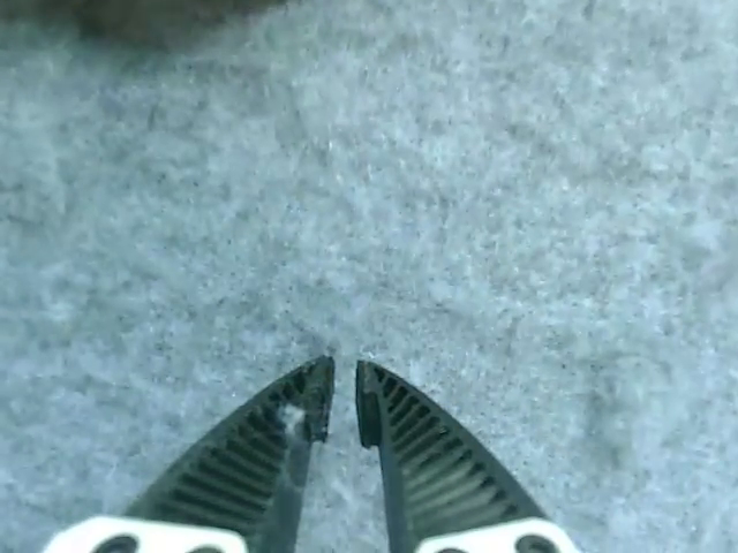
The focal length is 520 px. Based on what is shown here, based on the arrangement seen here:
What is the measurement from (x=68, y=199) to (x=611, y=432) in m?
0.152

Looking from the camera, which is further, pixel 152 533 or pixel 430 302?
pixel 430 302

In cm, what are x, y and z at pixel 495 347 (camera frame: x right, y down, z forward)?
(3.0, 1.8, 13.6)

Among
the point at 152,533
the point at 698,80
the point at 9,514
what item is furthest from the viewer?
the point at 698,80

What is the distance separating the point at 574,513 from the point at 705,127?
0.367 ft

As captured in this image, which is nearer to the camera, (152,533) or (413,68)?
(152,533)

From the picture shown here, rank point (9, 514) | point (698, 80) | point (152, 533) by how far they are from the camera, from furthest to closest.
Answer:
point (698, 80)
point (9, 514)
point (152, 533)

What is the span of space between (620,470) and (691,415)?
24mm

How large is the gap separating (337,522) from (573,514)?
0.195 feet

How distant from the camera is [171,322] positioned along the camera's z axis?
131mm

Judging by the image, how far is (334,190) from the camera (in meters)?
0.138

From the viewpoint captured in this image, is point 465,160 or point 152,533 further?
point 465,160

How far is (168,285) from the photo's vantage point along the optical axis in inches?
5.20

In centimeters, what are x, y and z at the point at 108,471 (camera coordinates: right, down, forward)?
(-6.6, 4.7, 12.6)

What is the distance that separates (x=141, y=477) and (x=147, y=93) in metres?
0.098

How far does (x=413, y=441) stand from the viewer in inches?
3.76

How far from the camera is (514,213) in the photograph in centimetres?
14.1

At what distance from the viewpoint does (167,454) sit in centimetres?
12.7

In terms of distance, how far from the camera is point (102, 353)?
0.129 m

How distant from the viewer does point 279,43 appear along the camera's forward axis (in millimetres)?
142

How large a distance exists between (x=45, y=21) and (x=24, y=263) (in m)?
0.066

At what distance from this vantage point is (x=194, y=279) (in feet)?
0.436

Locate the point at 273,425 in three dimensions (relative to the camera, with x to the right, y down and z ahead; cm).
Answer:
(-2.1, 2.8, 9.9)
